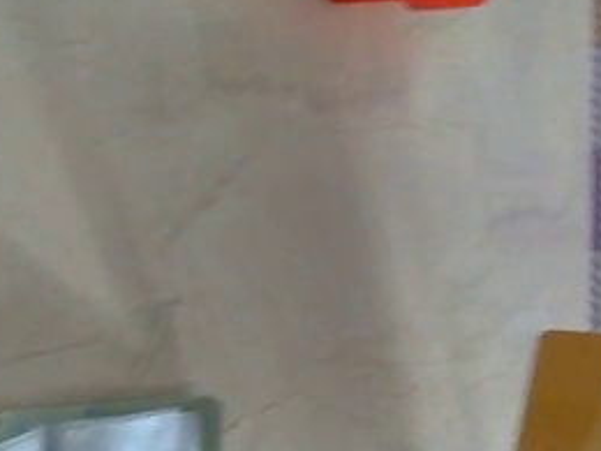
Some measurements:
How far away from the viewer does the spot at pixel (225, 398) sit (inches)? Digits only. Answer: 12.8
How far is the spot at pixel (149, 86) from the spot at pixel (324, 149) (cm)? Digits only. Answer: 10.7
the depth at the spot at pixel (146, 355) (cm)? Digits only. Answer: 29.2
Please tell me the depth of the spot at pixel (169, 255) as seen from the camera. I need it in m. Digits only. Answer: 0.304
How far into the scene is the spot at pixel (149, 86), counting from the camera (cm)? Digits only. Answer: 30.2
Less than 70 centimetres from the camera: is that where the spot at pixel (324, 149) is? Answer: Yes
